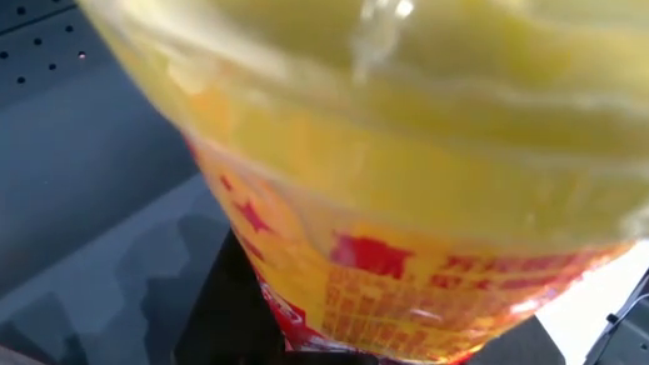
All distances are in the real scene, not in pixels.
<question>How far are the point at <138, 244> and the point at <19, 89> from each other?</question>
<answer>16.9 cm</answer>
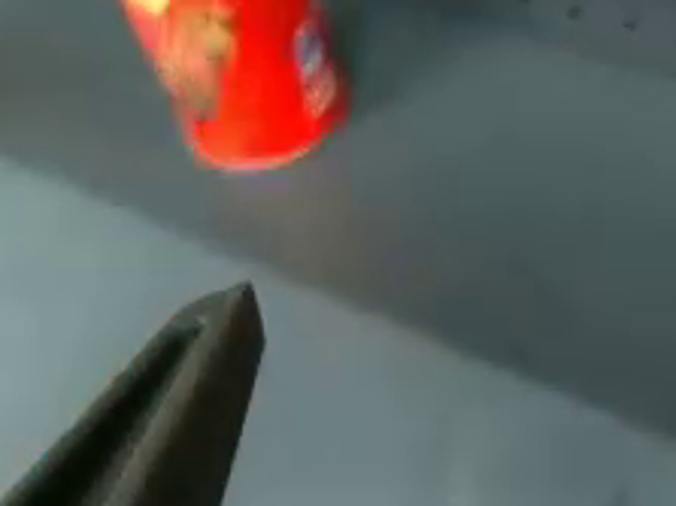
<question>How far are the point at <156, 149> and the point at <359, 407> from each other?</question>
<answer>16.1 cm</answer>
